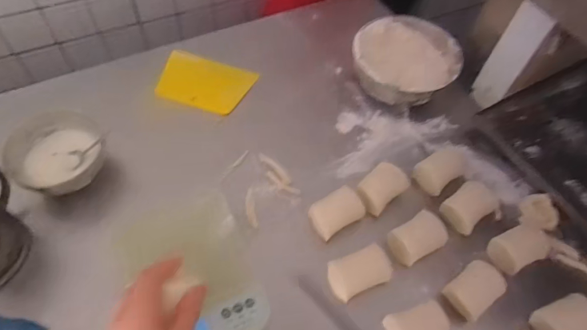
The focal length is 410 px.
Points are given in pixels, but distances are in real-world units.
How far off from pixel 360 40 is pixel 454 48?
16.2cm

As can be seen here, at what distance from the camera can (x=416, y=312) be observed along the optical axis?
0.490 meters

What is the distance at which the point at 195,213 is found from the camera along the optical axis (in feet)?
1.716

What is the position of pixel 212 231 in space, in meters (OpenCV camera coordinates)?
(-0.102, 0.084, 0.516)

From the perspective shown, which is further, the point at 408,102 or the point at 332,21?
the point at 332,21

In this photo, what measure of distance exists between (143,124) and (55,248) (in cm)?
23.5

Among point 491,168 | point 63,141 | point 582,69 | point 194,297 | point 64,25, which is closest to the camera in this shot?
point 194,297

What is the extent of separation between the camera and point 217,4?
3.578 ft

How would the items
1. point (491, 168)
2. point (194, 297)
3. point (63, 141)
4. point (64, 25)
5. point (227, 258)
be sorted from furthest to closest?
point (64, 25)
point (491, 168)
point (63, 141)
point (227, 258)
point (194, 297)

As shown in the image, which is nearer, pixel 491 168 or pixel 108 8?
pixel 491 168

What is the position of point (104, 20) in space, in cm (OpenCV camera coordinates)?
(-47.1, -36.1, 101.9)

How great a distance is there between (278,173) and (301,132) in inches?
4.74

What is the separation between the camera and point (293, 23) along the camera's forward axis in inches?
32.08

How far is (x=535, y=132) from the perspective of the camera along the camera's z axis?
0.667m

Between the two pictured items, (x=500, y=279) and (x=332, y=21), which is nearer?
(x=500, y=279)

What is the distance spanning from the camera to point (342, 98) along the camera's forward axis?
724mm

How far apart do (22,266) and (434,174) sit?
1.913 ft

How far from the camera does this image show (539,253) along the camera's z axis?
0.563 m

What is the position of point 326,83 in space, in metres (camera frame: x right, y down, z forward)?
(0.059, -0.146, 0.732)

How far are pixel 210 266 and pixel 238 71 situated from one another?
0.356 m

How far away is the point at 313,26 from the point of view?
0.801 metres

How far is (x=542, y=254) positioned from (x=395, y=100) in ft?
1.024

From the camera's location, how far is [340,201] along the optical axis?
565 mm
